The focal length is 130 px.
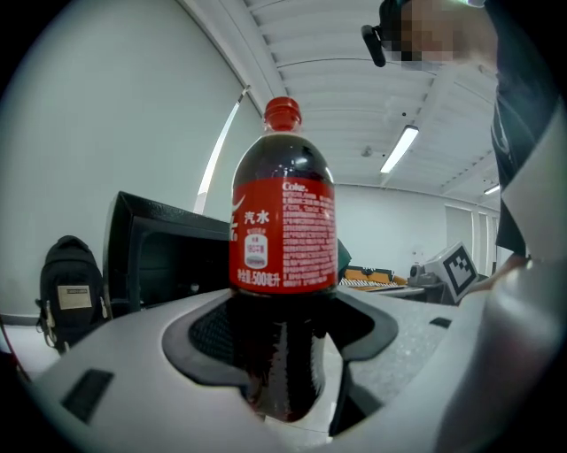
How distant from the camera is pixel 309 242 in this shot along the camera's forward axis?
71 millimetres

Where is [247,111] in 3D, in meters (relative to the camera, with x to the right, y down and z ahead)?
(-0.415, -1.298, 1.245)

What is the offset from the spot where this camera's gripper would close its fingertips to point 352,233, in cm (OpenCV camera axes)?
(179.6, 18.3, 318.6)

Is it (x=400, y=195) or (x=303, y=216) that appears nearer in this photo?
(x=303, y=216)

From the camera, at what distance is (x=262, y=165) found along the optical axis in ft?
0.252

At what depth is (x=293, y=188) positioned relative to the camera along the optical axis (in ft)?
0.237

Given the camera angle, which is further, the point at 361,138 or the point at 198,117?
the point at 361,138

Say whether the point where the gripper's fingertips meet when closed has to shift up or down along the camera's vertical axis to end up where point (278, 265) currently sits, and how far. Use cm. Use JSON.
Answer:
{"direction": "up", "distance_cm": 3.2}

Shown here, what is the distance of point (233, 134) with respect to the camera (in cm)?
112.7

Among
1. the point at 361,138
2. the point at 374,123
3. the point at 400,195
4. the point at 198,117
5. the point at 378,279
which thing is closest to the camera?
the point at 198,117

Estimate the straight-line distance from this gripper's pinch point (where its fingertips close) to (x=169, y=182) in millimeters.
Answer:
976

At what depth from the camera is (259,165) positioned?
78 millimetres

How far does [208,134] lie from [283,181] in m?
1.219

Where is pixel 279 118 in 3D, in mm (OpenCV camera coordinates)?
(-4, -95, 101)

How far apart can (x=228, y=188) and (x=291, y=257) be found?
4.265 ft

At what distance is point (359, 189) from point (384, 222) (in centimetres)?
112.3

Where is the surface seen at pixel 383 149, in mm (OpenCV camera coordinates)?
(1958, -1467, 2075)

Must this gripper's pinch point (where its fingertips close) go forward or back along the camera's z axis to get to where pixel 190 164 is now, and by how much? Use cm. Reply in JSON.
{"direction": "forward", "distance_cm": 68.5}

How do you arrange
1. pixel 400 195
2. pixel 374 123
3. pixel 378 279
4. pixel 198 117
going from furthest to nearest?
pixel 400 195, pixel 378 279, pixel 374 123, pixel 198 117

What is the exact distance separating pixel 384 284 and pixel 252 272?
3.578m

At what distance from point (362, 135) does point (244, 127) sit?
6.597 ft

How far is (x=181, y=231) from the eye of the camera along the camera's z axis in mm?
149

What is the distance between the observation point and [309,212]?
7.3 cm

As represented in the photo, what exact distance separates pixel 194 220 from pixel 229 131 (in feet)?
4.310

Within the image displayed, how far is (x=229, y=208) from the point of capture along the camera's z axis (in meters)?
1.240

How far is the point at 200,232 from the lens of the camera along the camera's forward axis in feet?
0.585

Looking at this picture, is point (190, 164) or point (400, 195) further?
point (400, 195)
